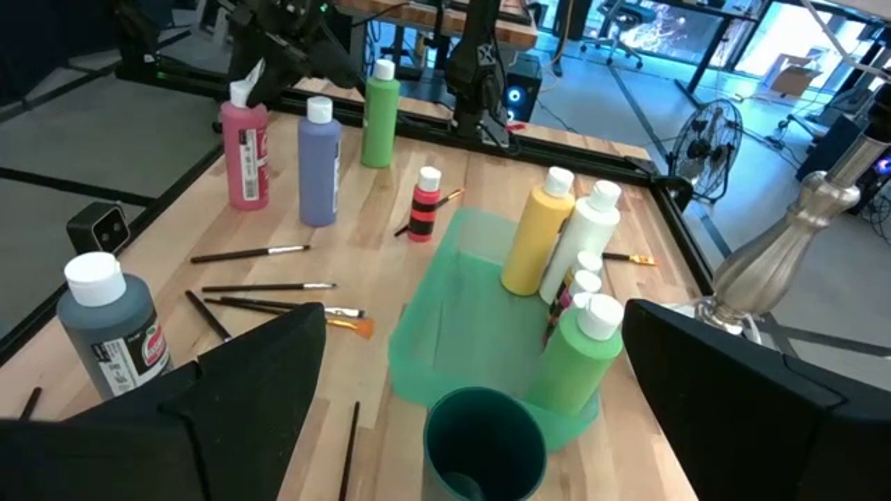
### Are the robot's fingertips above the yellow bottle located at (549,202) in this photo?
no

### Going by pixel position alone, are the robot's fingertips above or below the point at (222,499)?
above

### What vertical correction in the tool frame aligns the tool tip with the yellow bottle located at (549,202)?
down: 68 millimeters

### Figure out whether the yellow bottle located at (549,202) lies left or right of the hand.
right

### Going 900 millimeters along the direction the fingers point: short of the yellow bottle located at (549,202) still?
no

